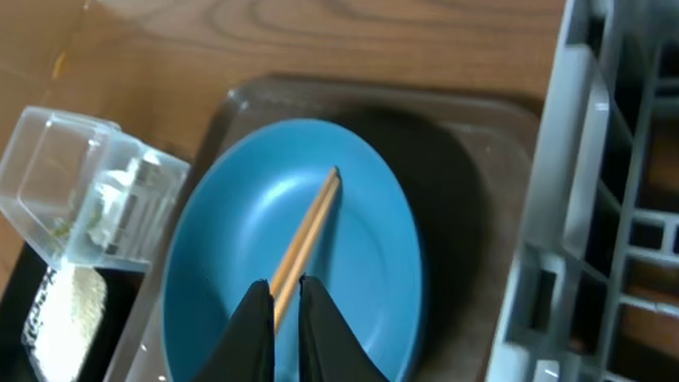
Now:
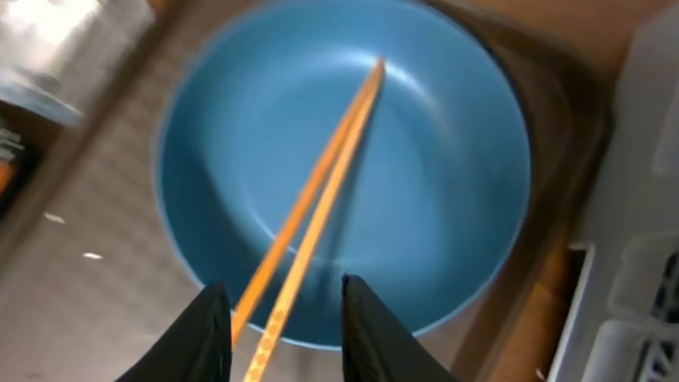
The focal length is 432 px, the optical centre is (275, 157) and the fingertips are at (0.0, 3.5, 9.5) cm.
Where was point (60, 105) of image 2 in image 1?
[130, 262]
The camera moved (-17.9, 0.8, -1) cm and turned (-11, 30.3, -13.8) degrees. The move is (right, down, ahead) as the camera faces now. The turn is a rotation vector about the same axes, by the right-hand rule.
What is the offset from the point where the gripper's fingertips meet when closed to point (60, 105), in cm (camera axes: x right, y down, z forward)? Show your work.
In image 1: (130, 262)
Lens distortion: small
Without the rotation = (130, 262) rotated by (11, -30.3, 13.8) degrees = (-231, 114)
Disparity in x = -231 - 60 = -291 px
Pixels from centre = -231 - 275 = -506 px
Depth = (focal length * move right - pixels from centre * move ahead) / disparity = (432 * (-17.9) - (-506) * (-1)) / (-291) = (-7732.8 - 506) / (-291) = -8238.8 / (-291) = 28.3 cm
Right of the camera = (x - centre x) * depth / focal length = (60 - 275) * 28.3 / 432 = -14.1 cm
Down from the camera = (y - centre y) * depth / focal length = (105 - 157) * 28.3 / 432 = -3.4 cm
Offset = (right, down, depth) - fingertips = (-14.1, -3.4, 28.3) - (0.0, 3.5, 9.5) = (-14.1, -6.9, 18.8) cm
Between the fingers? no
